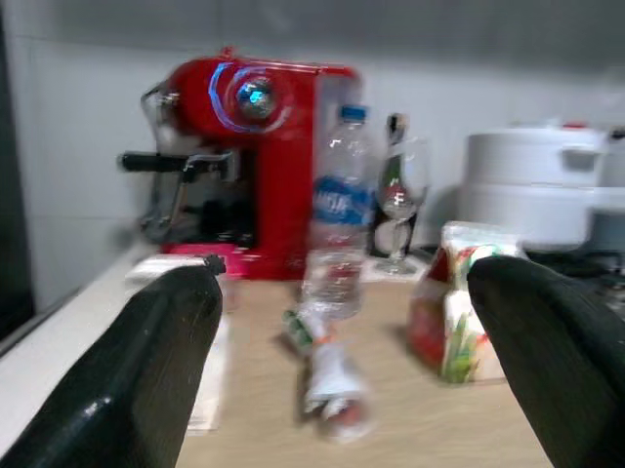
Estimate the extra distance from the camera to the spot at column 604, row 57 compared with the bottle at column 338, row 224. 46 centimeters.
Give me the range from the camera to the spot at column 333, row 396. 23 centimeters.
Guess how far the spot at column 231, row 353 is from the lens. 32 centimeters.
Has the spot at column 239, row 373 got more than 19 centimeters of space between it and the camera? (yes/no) Yes.
